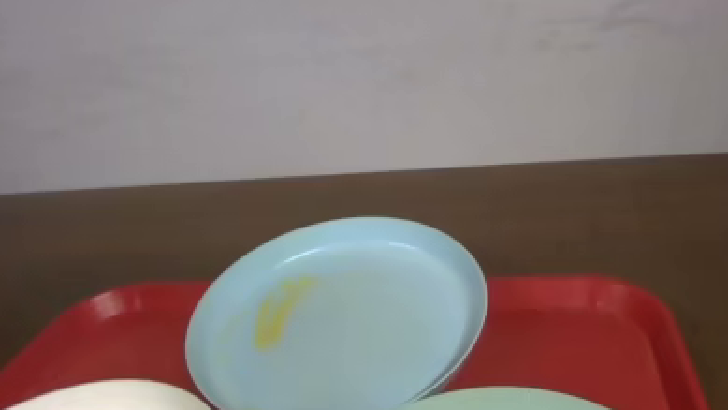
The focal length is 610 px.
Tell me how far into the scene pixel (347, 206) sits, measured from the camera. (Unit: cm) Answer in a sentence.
The estimated depth of pixel (347, 206) from the camera is 57.4 centimeters.

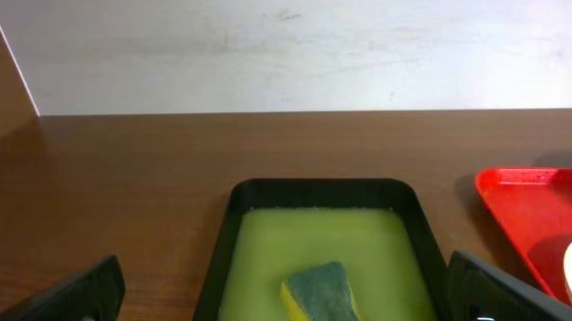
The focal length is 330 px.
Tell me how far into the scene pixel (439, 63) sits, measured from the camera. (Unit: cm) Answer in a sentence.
The estimated depth of pixel (439, 63) from the camera is 55.8 centimeters.

